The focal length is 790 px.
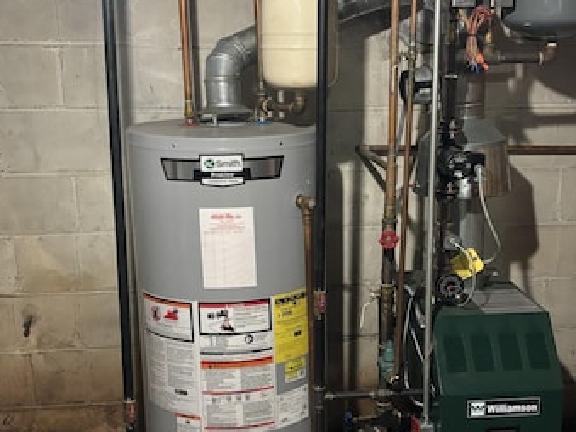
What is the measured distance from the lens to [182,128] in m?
2.06

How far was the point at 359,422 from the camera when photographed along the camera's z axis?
2351 mm

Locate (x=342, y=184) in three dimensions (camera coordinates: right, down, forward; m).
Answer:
(0.18, -0.10, 2.57)

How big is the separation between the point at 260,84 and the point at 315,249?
480mm

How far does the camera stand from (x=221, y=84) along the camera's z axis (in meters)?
2.20

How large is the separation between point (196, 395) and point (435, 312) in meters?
0.67

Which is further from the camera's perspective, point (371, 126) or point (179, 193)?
point (371, 126)

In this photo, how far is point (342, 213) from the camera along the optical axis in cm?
259

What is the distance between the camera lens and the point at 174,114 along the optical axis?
249 centimetres

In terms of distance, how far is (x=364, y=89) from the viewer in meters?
2.50

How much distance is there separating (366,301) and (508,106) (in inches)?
31.4

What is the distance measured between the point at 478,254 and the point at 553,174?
0.62m

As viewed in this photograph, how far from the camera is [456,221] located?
7.32 ft

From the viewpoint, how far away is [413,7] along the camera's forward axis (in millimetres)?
2054

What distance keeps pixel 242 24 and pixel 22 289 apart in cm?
110

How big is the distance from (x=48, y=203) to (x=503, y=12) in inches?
58.4

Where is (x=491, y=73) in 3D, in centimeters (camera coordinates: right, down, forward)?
(66, -46, 254)

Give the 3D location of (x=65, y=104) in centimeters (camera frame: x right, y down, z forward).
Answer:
(-67, -34, 246)

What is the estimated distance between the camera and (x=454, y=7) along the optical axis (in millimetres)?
2042

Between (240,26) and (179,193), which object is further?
(240,26)

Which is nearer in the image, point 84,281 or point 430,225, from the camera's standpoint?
point 430,225
